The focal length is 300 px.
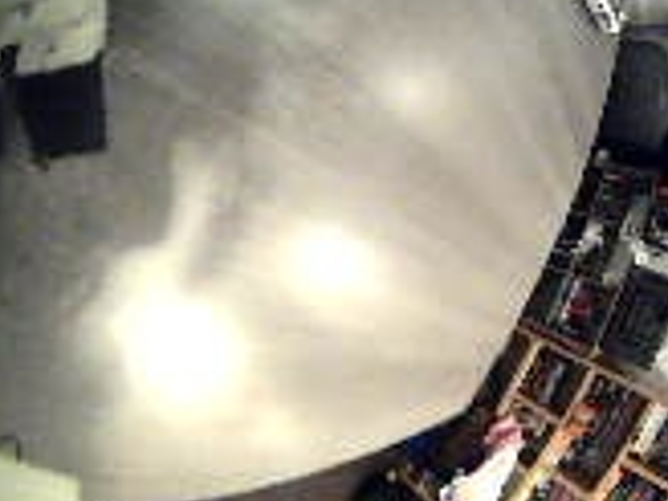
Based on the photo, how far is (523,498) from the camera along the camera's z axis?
1236mm

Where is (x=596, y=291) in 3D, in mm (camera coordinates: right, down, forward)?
(1633, 231, 1453)

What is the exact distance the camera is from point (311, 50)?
0.565ft

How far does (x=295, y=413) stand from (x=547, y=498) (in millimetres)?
2062

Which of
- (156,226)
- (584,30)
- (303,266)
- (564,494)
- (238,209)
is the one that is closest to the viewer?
(156,226)

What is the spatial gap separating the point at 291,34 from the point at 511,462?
158.8cm

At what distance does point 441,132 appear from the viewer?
238mm

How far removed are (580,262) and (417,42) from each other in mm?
1839

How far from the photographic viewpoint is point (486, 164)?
10.88 inches

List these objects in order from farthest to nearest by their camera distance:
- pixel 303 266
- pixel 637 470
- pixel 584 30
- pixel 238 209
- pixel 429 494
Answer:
1. pixel 429 494
2. pixel 637 470
3. pixel 584 30
4. pixel 303 266
5. pixel 238 209

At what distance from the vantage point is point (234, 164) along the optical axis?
0.174 meters

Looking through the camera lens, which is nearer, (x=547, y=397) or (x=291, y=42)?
(x=291, y=42)

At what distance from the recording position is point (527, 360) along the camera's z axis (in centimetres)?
148.5

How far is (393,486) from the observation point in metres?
1.687

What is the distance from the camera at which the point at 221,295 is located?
0.627ft

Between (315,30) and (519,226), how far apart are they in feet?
1.049

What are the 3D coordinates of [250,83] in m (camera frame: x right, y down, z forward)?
(-0.050, -0.093, 0.164)

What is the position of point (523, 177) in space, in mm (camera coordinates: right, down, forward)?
(221, -94, 316)

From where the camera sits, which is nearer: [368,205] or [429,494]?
[368,205]

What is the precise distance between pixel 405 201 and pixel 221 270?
5.72 inches

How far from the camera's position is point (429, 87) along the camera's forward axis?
0.717 feet

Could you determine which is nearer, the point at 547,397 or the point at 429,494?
the point at 547,397

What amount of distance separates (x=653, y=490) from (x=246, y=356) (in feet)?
6.898
